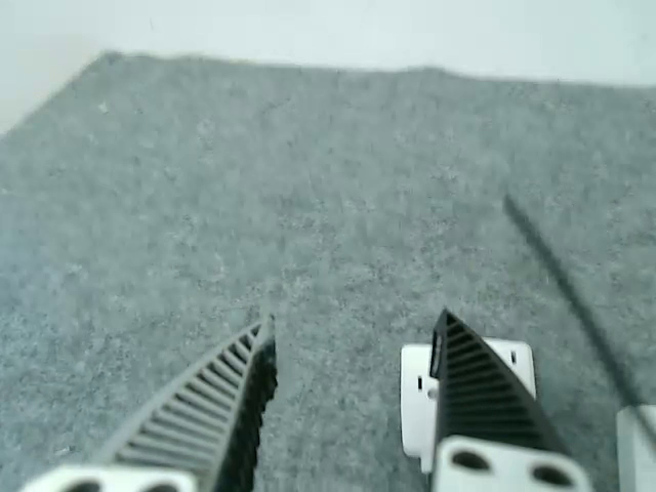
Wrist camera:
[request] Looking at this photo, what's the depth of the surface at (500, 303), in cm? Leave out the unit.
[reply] 25.6
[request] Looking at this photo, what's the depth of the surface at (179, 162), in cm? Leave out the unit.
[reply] 37.2
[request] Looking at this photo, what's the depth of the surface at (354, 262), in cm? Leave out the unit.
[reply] 28.6
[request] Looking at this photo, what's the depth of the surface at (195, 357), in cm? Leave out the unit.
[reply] 25.7
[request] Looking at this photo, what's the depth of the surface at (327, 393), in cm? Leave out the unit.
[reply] 23.5
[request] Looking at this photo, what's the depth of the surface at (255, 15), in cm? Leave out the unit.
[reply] 42.3
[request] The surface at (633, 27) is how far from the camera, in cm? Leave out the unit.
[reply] 34.5
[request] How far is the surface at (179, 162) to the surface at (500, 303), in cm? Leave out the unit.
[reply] 26.2
